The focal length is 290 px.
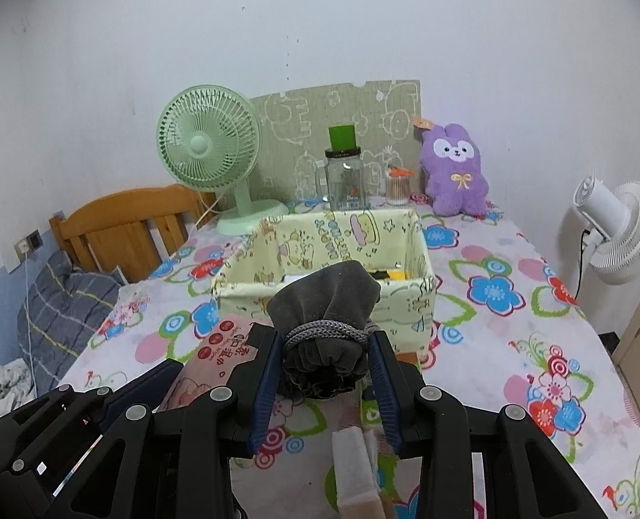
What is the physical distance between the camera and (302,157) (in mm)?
674

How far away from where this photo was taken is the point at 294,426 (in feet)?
0.71

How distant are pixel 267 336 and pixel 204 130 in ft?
1.51

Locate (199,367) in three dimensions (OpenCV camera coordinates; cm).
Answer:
(-6.1, 5.4, 12.9)

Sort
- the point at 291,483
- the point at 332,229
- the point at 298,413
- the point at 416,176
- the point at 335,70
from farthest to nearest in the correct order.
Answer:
the point at 416,176
the point at 335,70
the point at 332,229
the point at 298,413
the point at 291,483

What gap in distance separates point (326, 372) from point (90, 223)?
118.1 cm

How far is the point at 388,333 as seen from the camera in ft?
0.76

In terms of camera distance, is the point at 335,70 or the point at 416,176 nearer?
the point at 335,70

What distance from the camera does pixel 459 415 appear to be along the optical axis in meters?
0.06

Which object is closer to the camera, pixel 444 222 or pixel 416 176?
pixel 444 222

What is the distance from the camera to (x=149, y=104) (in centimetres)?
63.2

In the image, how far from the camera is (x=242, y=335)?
0.14 m

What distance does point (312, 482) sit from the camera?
0.17 meters

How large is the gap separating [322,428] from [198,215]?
689mm

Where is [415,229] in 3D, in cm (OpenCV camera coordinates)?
(9.9, -3.2, 28.6)

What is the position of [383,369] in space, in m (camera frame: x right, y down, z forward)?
(0.021, 0.037, 0.090)

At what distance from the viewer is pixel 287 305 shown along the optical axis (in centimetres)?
12.8

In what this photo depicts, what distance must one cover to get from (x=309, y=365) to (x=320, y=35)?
68.3 centimetres

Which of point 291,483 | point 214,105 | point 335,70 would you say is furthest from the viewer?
point 335,70

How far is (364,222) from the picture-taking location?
13.50 inches

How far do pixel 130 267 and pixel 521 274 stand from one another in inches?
45.78

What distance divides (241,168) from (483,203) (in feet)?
1.58

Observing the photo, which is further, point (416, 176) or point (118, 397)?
point (416, 176)
